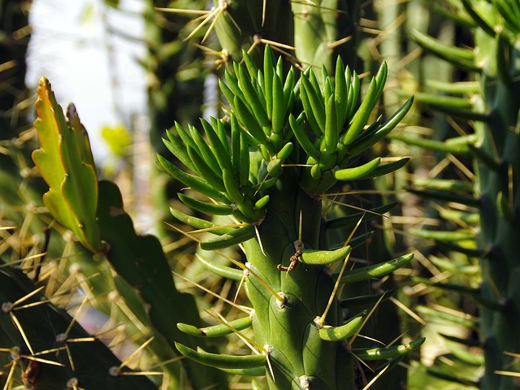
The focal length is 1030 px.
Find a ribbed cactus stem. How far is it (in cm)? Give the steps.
Pixel: (296, 295)
Opposite edges: (286, 170), (310, 387)
Size in the image = sqrt((310 - 286)^2 + (387 - 170)^2) = 218 px
Real size: about 15.0 cm
Depth = focal length * real size / size in the image = 1030 * 15.0 / 218 = 70.9 cm
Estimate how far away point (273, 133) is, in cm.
68.3
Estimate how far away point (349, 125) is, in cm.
68.1
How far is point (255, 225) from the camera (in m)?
0.700
